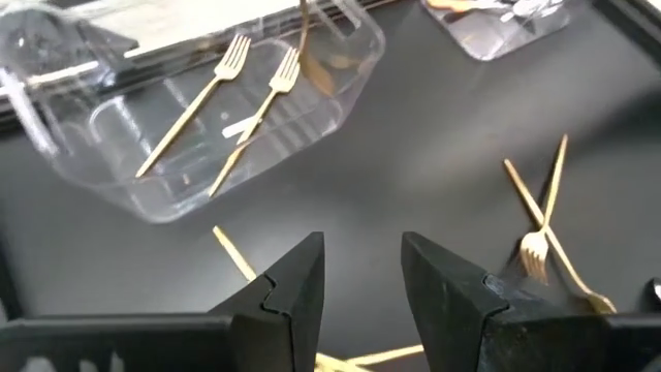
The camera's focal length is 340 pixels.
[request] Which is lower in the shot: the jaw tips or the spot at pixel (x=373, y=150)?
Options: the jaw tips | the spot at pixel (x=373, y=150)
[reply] the jaw tips
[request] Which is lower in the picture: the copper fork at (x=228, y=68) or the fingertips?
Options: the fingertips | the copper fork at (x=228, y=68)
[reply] the fingertips
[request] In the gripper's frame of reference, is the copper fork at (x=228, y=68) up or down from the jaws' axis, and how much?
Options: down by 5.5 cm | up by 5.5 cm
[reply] up by 5.5 cm
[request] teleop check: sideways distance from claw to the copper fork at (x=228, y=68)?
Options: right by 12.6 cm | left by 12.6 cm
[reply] left by 12.6 cm
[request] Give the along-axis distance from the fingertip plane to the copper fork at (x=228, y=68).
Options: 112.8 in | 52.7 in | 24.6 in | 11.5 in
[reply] 11.5 in
